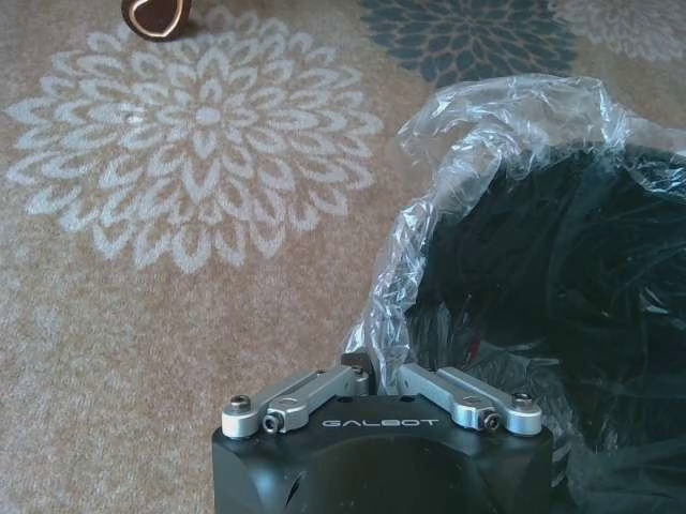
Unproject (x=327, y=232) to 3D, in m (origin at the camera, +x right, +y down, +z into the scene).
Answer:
(-0.020, -0.034, 0.489)

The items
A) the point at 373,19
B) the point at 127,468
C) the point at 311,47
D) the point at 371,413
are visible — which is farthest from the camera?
the point at 373,19

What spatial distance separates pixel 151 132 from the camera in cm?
51.9

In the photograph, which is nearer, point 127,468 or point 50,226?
point 127,468

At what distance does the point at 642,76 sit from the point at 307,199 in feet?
2.07

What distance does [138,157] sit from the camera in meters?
0.50

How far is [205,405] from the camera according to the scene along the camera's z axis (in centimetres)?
38.8

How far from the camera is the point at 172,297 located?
0.43 meters

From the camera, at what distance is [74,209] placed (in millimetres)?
458

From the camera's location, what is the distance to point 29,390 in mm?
373

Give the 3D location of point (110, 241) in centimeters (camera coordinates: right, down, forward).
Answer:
(-25.0, -2.3, 44.8)

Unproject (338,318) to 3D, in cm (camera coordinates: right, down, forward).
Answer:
(-0.7, 5.9, 44.4)

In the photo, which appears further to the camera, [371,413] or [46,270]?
[46,270]

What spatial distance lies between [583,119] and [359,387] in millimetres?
161

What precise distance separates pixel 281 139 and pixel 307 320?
246mm

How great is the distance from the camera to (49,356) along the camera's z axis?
1.274 ft

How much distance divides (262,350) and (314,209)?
0.584ft

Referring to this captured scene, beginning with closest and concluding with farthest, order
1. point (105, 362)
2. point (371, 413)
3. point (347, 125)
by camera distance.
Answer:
point (371, 413) < point (105, 362) < point (347, 125)

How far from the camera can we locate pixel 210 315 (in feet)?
1.40

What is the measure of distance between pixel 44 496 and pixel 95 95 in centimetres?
45.2

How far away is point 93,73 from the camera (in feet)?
1.80

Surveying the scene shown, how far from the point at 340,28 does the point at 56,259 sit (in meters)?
0.52

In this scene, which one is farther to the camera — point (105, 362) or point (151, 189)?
point (151, 189)
